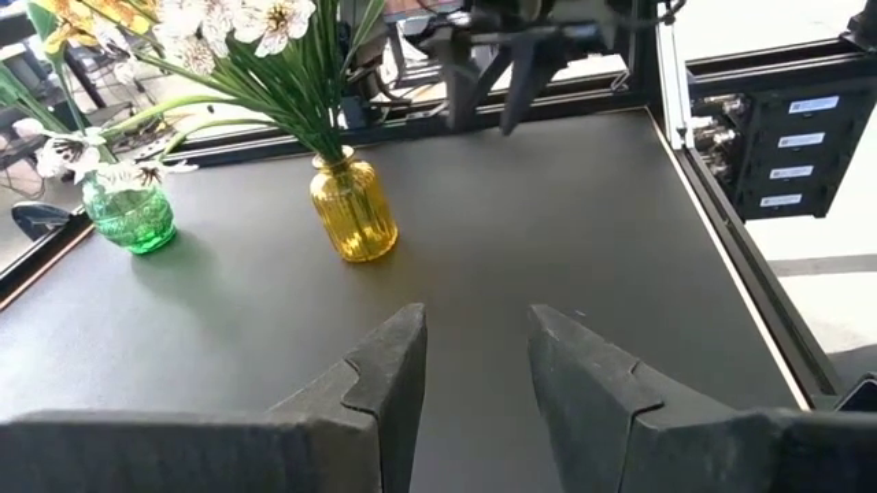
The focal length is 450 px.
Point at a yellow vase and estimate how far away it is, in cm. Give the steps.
Position in the image: (355, 204)
Endpoints: (335, 164), (374, 259)
Span in pixels = sqrt((374 - 335)^2 + (259 - 164)^2) = 103 px
True span: about 9.3 cm
Depth = focal length * true span / span in pixels = 450 * 9.3 / 103 = 40.6 cm
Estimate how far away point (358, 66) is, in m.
0.567
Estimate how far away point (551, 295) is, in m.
0.336
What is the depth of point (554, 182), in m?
0.450
